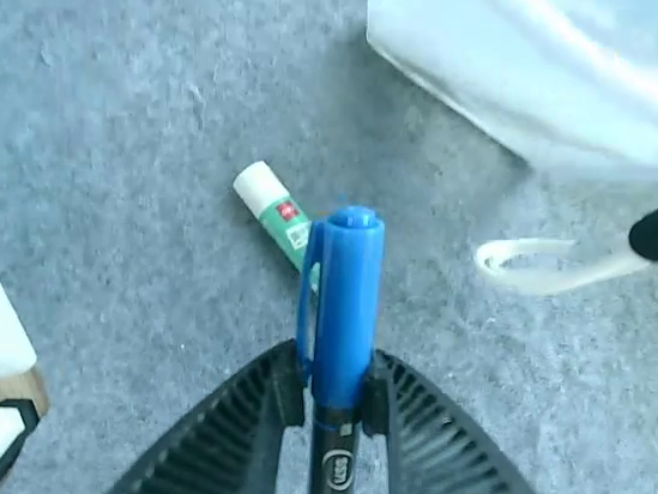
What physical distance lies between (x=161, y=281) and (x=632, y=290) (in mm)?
250

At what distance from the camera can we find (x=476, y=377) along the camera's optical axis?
0.875 feet

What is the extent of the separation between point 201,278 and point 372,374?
164 millimetres

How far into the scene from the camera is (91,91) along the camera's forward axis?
0.283 meters

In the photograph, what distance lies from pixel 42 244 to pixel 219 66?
0.126m

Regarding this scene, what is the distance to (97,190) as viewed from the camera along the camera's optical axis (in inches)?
10.62

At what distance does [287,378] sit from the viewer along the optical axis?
113 millimetres

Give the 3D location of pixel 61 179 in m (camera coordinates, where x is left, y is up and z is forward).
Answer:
(0.128, 0.032, 0.269)

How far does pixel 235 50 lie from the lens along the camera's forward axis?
0.984ft

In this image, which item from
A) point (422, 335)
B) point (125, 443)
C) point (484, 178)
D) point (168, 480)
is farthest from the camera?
point (484, 178)

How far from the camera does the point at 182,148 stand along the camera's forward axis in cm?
28.1

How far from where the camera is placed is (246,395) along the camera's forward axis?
0.108 m

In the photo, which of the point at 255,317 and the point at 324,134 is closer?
the point at 255,317

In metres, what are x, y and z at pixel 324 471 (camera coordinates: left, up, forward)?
(0.001, -0.052, 0.125)

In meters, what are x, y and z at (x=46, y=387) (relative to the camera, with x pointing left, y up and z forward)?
(0.123, -0.061, 0.243)

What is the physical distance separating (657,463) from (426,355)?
13.3cm

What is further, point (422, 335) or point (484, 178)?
point (484, 178)

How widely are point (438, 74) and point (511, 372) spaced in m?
0.163

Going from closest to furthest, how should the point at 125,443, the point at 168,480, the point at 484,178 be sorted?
the point at 168,480
the point at 125,443
the point at 484,178

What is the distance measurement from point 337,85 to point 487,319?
0.151 meters

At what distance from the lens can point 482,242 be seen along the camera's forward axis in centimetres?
28.8

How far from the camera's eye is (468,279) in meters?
0.281

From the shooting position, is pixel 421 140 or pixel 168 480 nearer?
pixel 168 480
